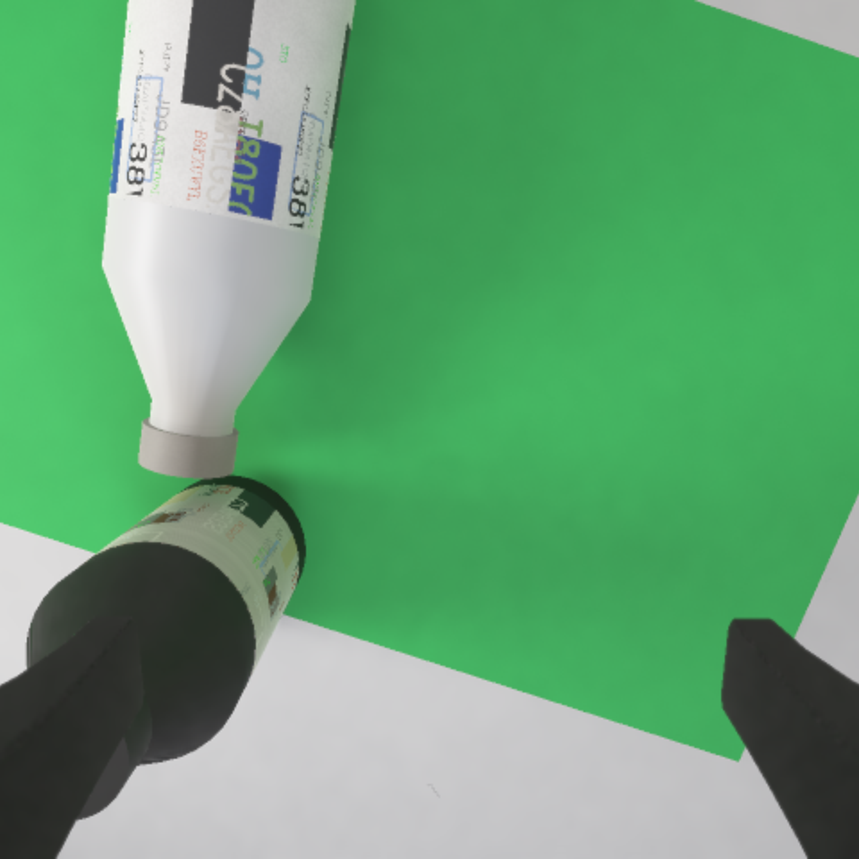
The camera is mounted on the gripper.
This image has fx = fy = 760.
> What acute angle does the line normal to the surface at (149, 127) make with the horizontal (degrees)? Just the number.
66
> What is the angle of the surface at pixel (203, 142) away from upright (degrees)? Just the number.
85
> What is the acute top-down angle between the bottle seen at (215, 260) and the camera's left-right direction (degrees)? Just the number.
80
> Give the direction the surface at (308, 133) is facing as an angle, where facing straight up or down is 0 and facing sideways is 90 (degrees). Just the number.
60
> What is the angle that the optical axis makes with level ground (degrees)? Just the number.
80
